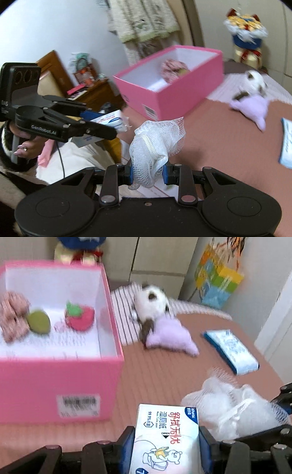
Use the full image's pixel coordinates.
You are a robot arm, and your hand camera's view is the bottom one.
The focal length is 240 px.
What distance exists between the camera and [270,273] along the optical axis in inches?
30.94

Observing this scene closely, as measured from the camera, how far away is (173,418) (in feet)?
0.511

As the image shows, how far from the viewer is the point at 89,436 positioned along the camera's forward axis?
27.9cm

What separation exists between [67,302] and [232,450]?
42.3 cm

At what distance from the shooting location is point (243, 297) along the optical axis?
938mm

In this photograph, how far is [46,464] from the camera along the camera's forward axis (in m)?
0.075

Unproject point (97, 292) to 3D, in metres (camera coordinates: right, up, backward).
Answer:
(-0.097, 0.127, -0.455)

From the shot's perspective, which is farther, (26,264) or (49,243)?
(49,243)

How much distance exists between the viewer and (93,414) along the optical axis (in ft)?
0.917

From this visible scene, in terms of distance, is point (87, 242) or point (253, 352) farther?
point (87, 242)

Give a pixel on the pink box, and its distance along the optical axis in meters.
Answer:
(35, 368), 0.212 meters

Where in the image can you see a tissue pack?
[164,444]

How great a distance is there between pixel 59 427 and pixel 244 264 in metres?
0.967

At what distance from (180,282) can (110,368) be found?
1.240m

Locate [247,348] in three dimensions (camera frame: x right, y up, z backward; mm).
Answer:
(254, 21, -555)

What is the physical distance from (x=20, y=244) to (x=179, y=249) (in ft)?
2.689

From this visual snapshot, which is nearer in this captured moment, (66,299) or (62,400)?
(62,400)

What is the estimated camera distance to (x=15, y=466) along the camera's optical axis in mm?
72

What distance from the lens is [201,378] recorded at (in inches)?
16.39
